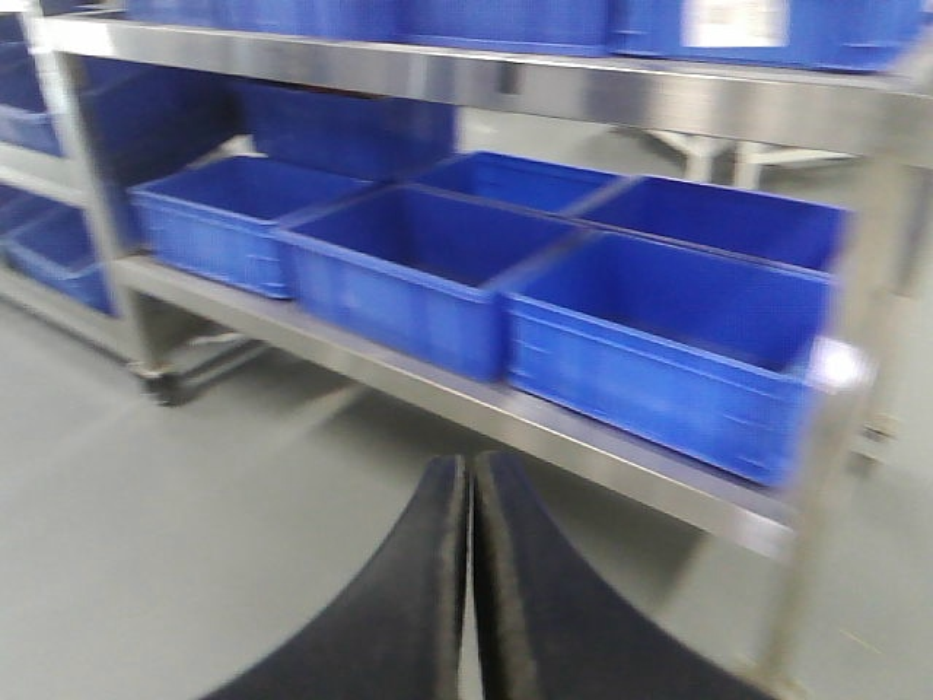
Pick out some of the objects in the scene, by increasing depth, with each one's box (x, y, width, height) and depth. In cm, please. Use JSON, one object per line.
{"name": "metal shelf rack", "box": [0, 0, 933, 694], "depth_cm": 62.3}
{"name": "blue plastic bin", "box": [611, 0, 313, 71], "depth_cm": 78.2}
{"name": "blue plastic bin", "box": [509, 233, 322, 253], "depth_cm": 90.1}
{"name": "blue plastic bin", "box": [281, 187, 292, 194], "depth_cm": 112.4}
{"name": "blue plastic bin", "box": [579, 176, 268, 95], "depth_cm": 141.7}
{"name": "blue plastic bin", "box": [133, 156, 236, 143], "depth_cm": 142.7}
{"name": "blue plastic bin", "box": [238, 82, 217, 99], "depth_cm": 155.5}
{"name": "blue plastic bin", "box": [0, 58, 238, 124], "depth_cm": 164.1}
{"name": "blue plastic bin", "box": [414, 152, 213, 61], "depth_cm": 175.7}
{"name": "blue plastic bin", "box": [6, 204, 106, 110], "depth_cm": 210.1}

